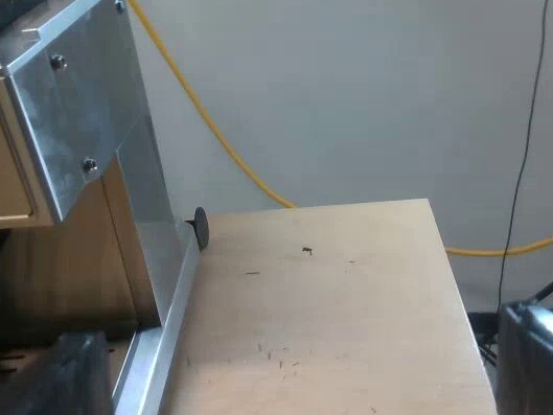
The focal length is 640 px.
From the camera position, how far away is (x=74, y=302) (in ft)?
1.846

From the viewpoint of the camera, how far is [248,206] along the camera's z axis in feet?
4.287

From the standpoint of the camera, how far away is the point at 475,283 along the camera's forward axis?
4.387 ft

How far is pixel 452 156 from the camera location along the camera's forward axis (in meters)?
1.197

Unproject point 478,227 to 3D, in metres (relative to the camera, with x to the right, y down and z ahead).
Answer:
(0.399, 0.039, 1.256)

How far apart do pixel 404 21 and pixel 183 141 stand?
468 millimetres

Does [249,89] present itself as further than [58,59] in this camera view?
Yes

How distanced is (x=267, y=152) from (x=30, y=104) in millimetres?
873

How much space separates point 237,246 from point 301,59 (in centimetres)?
49.5

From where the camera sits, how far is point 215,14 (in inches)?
44.62

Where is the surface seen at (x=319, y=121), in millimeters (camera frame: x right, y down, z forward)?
(80, -161, 1197)

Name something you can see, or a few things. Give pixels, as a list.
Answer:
- yellow cable (202, 112)

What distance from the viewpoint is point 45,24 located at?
0.407m

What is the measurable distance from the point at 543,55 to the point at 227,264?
0.702 meters

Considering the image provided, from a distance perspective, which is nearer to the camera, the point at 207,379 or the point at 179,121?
the point at 207,379

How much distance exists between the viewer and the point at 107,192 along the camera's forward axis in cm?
51.6

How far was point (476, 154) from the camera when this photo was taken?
3.902 ft

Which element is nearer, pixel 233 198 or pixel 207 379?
pixel 207 379
